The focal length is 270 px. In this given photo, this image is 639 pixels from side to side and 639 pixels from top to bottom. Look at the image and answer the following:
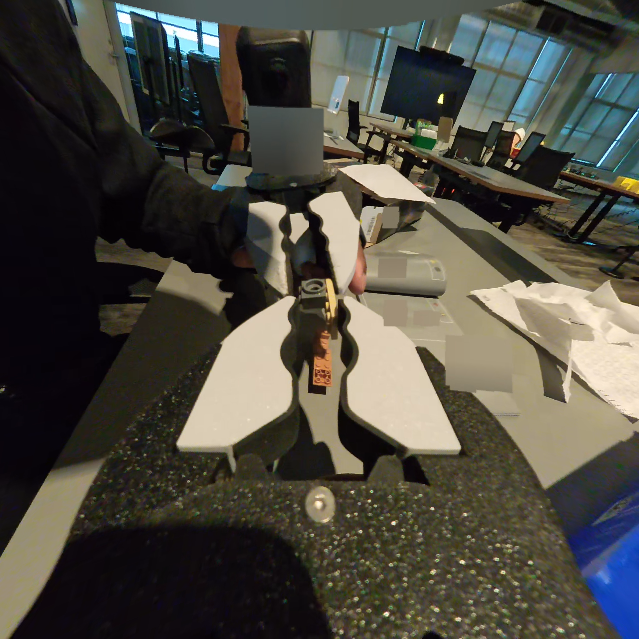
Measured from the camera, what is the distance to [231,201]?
19.9 centimetres

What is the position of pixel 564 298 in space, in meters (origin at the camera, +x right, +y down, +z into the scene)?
(0.332, -0.028, 0.363)

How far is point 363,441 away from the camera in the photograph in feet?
0.23

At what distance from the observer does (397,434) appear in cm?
6.6

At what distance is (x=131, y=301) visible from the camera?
0.36 metres

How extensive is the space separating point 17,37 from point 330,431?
327 mm

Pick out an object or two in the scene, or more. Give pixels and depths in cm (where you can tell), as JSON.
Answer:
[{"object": "grey packet", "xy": [401, 273]}, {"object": "table", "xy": [484, 242], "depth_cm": 64.2}, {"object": "grey brick", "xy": [313, 294], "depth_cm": 13.8}]

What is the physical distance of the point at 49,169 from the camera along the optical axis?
180 millimetres

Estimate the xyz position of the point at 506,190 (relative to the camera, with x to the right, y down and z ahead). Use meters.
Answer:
(1.435, -0.988, 2.059)

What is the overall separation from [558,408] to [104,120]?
1.727 feet

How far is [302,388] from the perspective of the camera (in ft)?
0.78

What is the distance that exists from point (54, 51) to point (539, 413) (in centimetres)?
49.9

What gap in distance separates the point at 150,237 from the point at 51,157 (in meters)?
0.14

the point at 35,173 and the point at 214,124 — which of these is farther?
the point at 214,124

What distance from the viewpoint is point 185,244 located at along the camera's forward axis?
12.34 inches

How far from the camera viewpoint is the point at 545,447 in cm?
23.5

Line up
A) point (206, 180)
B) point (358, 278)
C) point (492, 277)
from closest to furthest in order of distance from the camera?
1. point (358, 278)
2. point (492, 277)
3. point (206, 180)

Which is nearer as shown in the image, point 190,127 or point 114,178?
point 114,178
